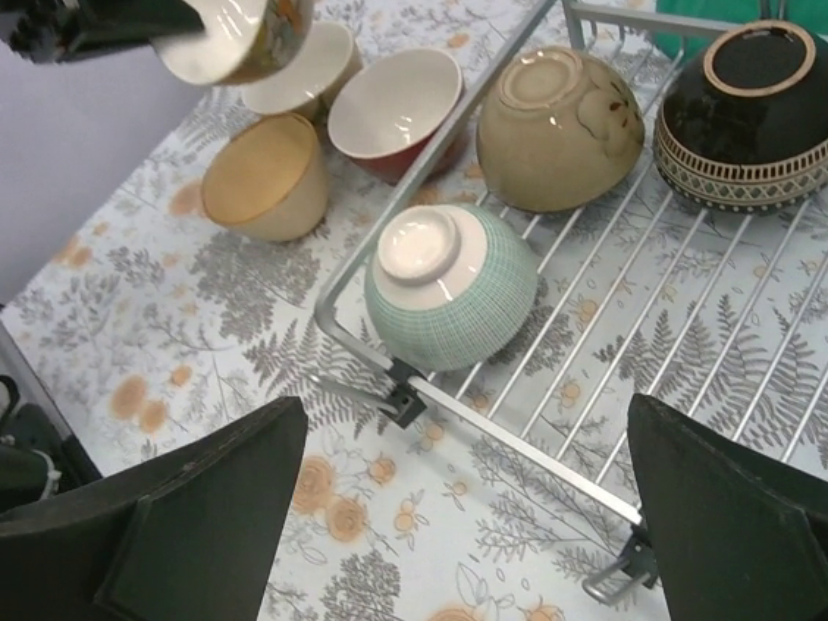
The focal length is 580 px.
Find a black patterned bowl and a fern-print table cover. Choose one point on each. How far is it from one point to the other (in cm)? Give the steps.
Black patterned bowl: at (758, 119), depth ≈ 29.2 cm
Fern-print table cover: at (435, 557), depth ≈ 34.8 cm
Offset in the image plane ≈ 29.7 cm
Depth offset = 34.8 − 29.2 = 5.6 cm
Distance = √(offset in the image plane² + depth offset²) = √(29.7² + 5.6²) = 30.2 cm
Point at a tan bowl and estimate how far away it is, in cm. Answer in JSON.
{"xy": [266, 185], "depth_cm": 48.5}
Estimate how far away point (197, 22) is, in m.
0.356
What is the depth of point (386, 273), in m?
0.328
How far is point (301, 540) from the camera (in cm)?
38.3
